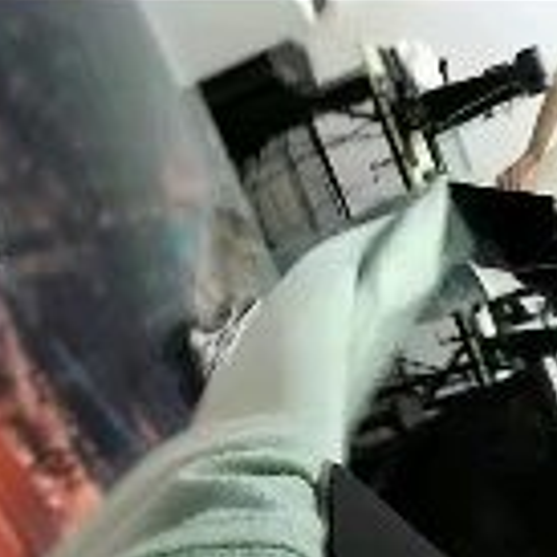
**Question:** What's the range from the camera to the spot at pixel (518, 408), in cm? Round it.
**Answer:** Approximately 185 centimetres.

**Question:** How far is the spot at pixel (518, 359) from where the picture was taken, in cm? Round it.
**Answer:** Approximately 279 centimetres.

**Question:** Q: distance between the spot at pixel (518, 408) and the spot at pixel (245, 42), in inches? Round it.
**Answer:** Approximately 53 inches.

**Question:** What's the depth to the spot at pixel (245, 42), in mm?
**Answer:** Approximately 2696 millimetres.

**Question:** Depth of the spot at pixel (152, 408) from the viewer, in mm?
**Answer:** Approximately 846 millimetres.

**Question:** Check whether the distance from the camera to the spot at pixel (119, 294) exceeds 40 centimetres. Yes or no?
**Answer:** Yes.

